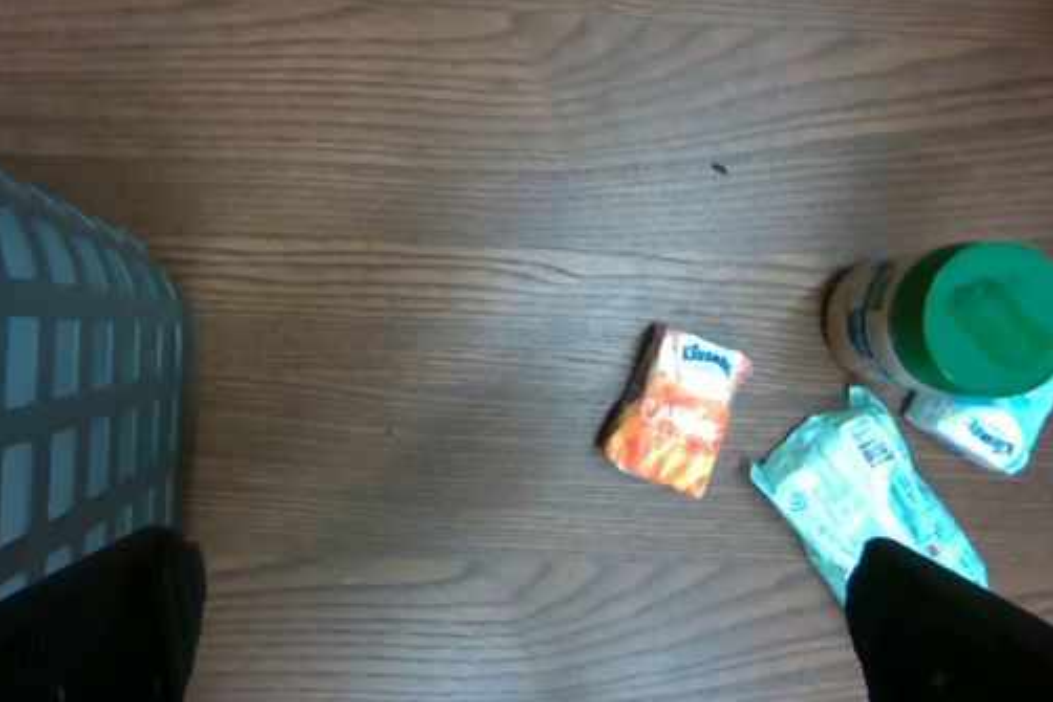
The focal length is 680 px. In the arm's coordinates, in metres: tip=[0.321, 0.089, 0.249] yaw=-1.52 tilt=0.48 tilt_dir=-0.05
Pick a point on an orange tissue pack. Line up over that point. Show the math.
Orange tissue pack: pixel (670, 415)
Going straight down, the gripper lands at: (493, 400)
Gap right in the picture ≈ 0.084 m
Gap up in the picture ≈ -0.005 m
Picture right, in the arm's axes = (cos(yaw), sin(yaw)) = (cos(-1.52), sin(-1.52)) = (0.051, -0.999)
Picture up, in the arm's axes = (-sin(yaw), cos(yaw)) = (0.999, 0.051)
Move = gap right · picture right + gap up · picture up = 0.084 · (0.051, -0.999) + (-0.005) · (0.999, 0.051) = (-0.001, -0.084) m
Goal = tip + move = (0.321, 0.089) + (-0.001, -0.084) = (0.320, 0.005) m
Distance to move = √((-0.001)² + (-0.084)²) = 0.084 m
Lined up before moving (within 0.02 m)? 0.084 ≥ 0.02, so no
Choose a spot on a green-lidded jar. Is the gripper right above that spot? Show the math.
Green-lidded jar: pixel (949, 317)
Going straight down, the gripper lands at: (493, 400)
Gap right in the picture ≈ 0.185 m
Gap up in the picture ≈ 0.042 m
Picture right, in the arm's axes = (cos(yaw), sin(yaw)) = (cos(-1.52), sin(-1.52)) = (0.051, -0.999)
Picture up, in the arm's axes = (-sin(yaw), cos(yaw)) = (0.999, 0.051)
Move = gap right · picture right + gap up · picture up = 0.185 · (0.051, -0.999) + 0.042 · (0.999, 0.051) = (0.051, -0.183) m
Goal = tip + move = (0.321, 0.089) + (0.051, -0.183) = (0.372, -0.094) m
Distance to move = √(0.051² + (-0.183)²) = 0.190 m
Lined up (within 0.02 m)? 0.190 ≥ 0.02, so no
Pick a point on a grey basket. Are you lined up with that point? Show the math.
Grey basket: pixel (22, 323)
Going straight down, the gripper lands at: (493, 400)
Gap right in the picture ≈ -0.136 m
Gap up in the picture ≈ 0.035 m
Picture right, in the arm's axes = (cos(yaw), sin(yaw)) = (cos(-1.52), sin(-1.52)) = (0.051, -0.999)
Picture up, in the arm's axes = (-sin(yaw), cos(yaw)) = (0.999, 0.051)
Move = gap right · picture right + gap up · picture up = -0.136 · (0.051, -0.999) + 0.035 · (0.999, 0.051) = (0.028, 0.138) m
Goal = tip + move = (0.321, 0.089) + (0.028, 0.138) = (0.349, 0.227) m
Distance to move = √(0.028² + 0.138²) = 0.141 m
Lined up (within 0.02 m)? 0.141 ≥ 0.02, so no
